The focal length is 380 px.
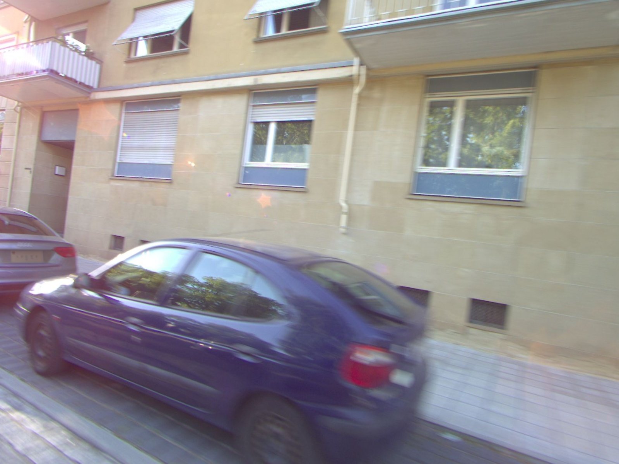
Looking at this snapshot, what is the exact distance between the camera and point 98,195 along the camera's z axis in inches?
434

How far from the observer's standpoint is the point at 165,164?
10.0 meters

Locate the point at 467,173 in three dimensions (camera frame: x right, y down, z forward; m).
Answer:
(2.73, -0.97, 6.63)

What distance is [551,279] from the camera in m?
5.82

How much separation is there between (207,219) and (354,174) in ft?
12.3

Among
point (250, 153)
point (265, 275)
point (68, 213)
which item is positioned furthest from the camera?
point (68, 213)

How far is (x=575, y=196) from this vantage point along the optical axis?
5.77 metres

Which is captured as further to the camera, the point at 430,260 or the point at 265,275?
the point at 430,260

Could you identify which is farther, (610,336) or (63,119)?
(63,119)

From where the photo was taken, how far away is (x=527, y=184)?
607 centimetres

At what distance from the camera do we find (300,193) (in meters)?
7.92

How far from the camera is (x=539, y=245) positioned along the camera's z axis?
592 centimetres

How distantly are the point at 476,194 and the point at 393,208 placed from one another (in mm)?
1395

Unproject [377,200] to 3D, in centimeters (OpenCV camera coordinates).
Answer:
(126, -56, 717)

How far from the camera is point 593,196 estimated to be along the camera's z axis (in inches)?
223

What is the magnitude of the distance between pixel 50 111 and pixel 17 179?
2.65 meters

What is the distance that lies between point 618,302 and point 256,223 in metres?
6.38

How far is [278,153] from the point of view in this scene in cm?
858

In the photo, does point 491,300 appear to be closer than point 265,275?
No

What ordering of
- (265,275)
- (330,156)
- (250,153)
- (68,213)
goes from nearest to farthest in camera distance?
(265,275) → (330,156) → (250,153) → (68,213)

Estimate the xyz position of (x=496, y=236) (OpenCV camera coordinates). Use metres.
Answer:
(3.02, 0.08, 6.21)

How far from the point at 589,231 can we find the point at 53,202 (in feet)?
50.1

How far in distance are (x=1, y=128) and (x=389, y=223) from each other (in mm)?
15397
